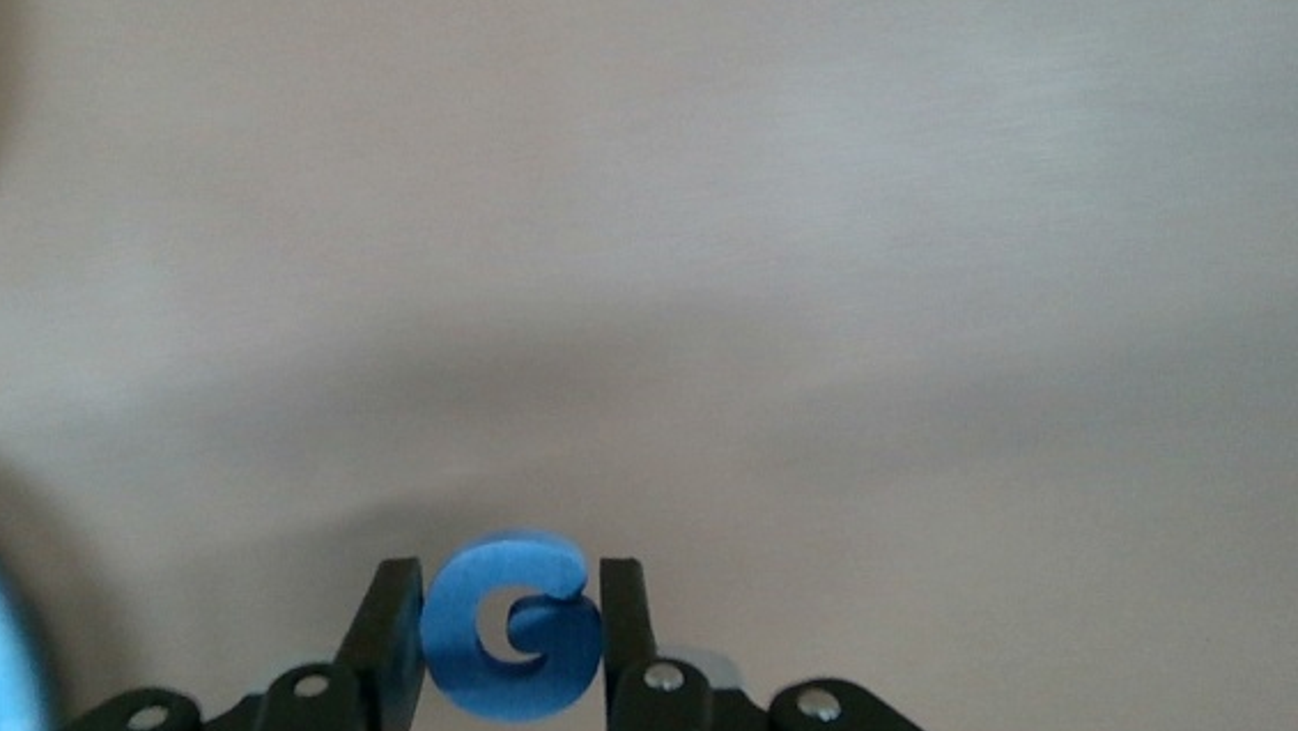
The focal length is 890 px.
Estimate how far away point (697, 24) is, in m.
0.265
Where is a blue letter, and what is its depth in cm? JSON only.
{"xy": [511, 626], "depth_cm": 15.8}
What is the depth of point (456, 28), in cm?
27.2
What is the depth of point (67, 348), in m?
0.286
